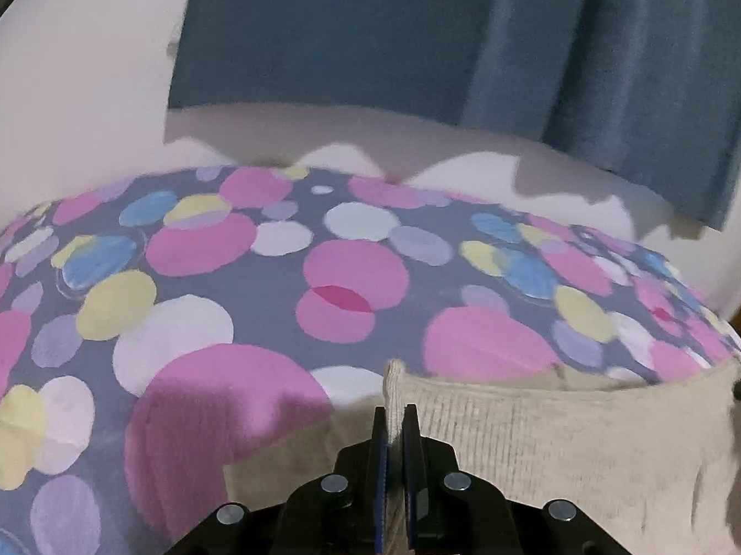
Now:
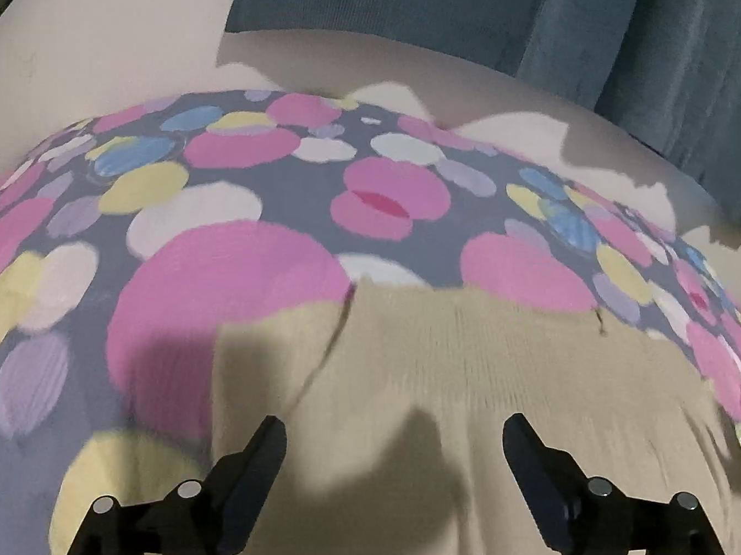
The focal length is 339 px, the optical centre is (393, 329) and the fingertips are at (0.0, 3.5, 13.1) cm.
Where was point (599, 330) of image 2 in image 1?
[560, 389]
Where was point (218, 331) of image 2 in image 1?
[224, 471]
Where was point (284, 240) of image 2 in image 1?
[260, 362]
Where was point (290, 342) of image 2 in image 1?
[290, 473]
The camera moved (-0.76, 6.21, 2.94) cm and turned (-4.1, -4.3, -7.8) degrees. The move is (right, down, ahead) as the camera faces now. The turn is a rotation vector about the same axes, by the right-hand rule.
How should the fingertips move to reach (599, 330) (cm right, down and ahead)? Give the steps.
Match in image 1: (560, 389)
Lens distortion: too large to triangulate
Depth by eye ≈ 27.3 cm
Right of the camera ≈ 19.1 cm
Down from the camera ≈ 0.1 cm
From the fingertips = (right, down, depth) - fingertips = (19.1, 0.1, 27.3) - (0.0, 3.5, 13.1) = (19.1, -3.4, 14.2) cm
Between the fingers? no
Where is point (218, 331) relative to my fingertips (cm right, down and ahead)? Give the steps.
Match in image 1: (224, 471)
Lens distortion: too large to triangulate
Depth by eye ≈ 17.4 cm
Right of the camera ≈ -10.0 cm
Down from the camera ≈ 0.1 cm
From the fingertips = (right, down, depth) - fingertips = (-10.0, 0.1, 17.4) - (0.0, 3.5, 13.1) = (-10.0, -3.4, 4.3) cm
Between the fingers? no
